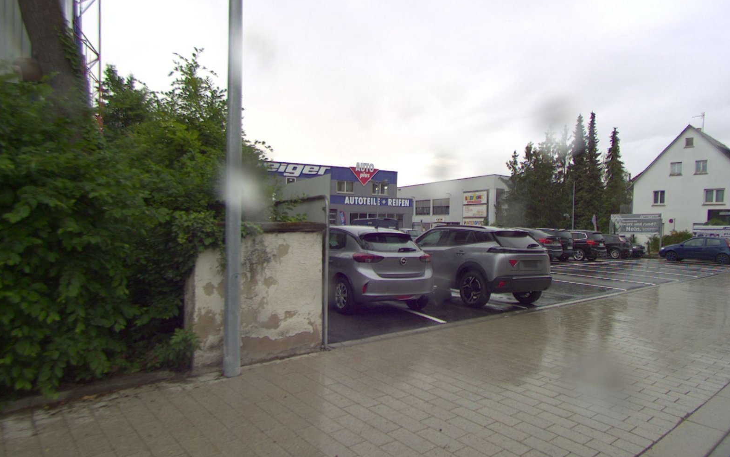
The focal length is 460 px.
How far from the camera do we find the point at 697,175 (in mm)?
44489

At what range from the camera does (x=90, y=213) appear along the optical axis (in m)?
3.76

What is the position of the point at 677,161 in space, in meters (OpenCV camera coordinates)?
(30.97, -6.37, 45.92)

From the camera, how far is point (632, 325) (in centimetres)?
757

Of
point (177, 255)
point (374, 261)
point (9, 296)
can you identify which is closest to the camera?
point (9, 296)

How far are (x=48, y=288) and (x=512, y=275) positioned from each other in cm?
715

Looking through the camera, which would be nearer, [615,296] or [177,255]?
[177,255]

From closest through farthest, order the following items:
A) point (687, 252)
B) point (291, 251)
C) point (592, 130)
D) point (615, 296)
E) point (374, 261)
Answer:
1. point (291, 251)
2. point (374, 261)
3. point (615, 296)
4. point (687, 252)
5. point (592, 130)

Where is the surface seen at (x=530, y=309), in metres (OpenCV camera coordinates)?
(3.22, 1.51, 8.95)

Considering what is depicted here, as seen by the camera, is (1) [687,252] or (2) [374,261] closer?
(2) [374,261]

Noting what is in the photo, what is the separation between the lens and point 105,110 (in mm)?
4005

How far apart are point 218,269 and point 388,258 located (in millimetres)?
3479

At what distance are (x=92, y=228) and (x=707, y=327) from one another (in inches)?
358

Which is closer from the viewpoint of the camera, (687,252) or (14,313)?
(14,313)

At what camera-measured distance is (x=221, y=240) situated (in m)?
4.36

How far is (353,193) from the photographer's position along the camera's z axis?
53672 mm

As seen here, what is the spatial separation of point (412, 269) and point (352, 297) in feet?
3.63

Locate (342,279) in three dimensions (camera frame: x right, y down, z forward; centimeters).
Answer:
(-38, 83, 768)

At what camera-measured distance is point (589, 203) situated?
5377 cm

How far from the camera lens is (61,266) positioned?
11.7 ft

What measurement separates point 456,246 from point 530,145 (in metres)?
57.7

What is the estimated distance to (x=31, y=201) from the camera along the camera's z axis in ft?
10.4

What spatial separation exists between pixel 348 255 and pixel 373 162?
52302mm
